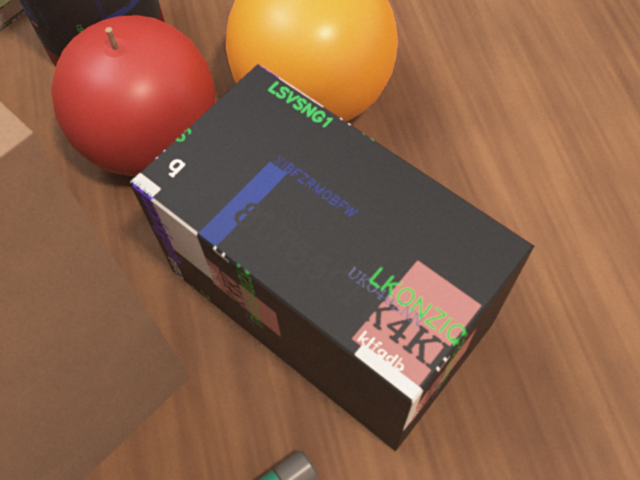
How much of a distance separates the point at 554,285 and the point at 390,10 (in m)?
0.135

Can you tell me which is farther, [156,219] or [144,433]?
[144,433]

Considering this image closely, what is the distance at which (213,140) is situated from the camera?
0.256 metres

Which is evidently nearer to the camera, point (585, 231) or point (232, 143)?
point (232, 143)

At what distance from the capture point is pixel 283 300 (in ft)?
0.753

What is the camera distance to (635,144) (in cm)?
34.0

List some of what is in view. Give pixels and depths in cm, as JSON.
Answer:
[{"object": "box", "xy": [330, 249], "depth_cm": 23.7}]

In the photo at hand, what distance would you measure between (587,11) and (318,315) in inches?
9.66

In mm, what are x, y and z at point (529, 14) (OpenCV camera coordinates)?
(106, -114, 376)

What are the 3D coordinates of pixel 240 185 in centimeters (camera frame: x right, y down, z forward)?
(-2.7, -1.8, 24.8)

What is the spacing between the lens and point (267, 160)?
25.2 centimetres

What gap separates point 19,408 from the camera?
8.21 inches

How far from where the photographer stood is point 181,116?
0.980 feet

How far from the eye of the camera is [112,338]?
22.4 centimetres

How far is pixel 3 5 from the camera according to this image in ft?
1.219

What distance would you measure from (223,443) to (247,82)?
0.136m

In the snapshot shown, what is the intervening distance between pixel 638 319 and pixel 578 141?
0.088m
